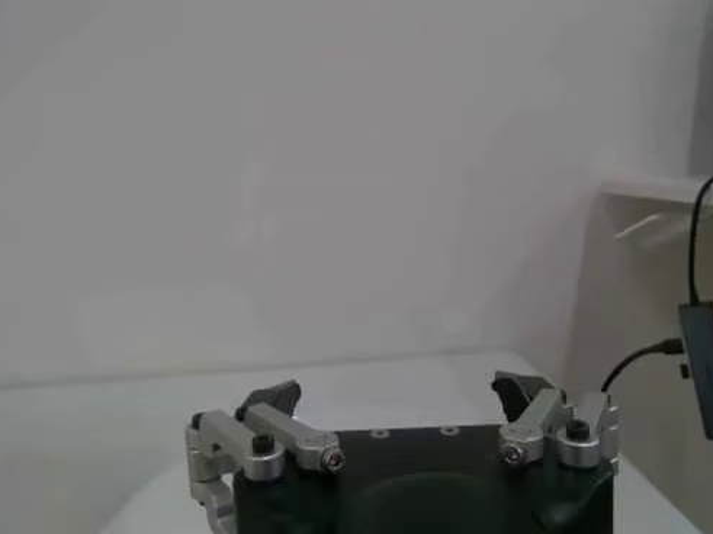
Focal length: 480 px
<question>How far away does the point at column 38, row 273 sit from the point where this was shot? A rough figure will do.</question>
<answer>56 cm</answer>
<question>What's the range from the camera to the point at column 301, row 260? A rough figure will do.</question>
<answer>57 cm</answer>
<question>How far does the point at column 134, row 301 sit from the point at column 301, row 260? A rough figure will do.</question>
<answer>20 cm</answer>
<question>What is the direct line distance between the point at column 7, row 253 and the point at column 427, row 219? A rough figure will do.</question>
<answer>48 cm</answer>
